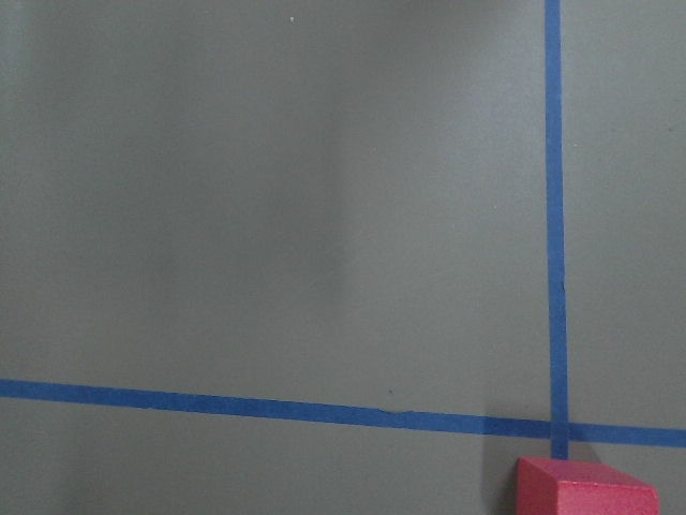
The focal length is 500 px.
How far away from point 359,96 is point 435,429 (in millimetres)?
209

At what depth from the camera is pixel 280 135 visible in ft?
1.033

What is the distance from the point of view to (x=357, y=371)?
0.957 ft

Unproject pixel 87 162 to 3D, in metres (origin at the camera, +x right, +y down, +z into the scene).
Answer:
(-0.161, -0.061, 0.314)

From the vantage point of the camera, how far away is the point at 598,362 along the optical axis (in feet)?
0.956

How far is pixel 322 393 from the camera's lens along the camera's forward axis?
290mm

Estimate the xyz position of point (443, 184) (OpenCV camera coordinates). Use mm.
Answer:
(62, -47, 309)

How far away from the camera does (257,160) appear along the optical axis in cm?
31.2

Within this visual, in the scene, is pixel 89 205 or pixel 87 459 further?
pixel 89 205

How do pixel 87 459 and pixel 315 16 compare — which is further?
pixel 315 16

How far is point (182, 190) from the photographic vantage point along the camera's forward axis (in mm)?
310

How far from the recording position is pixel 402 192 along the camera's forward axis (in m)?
0.308

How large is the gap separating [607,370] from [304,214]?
0.201 meters

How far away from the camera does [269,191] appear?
1.014 feet

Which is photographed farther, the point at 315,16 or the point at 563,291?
the point at 315,16

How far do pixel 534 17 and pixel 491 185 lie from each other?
4.68 inches

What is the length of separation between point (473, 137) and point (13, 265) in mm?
295

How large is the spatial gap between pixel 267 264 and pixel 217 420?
3.74 inches

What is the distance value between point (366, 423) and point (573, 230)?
171mm

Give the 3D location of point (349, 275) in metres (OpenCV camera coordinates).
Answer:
(0.004, 0.009, 0.301)

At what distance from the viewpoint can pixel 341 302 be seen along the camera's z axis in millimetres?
298
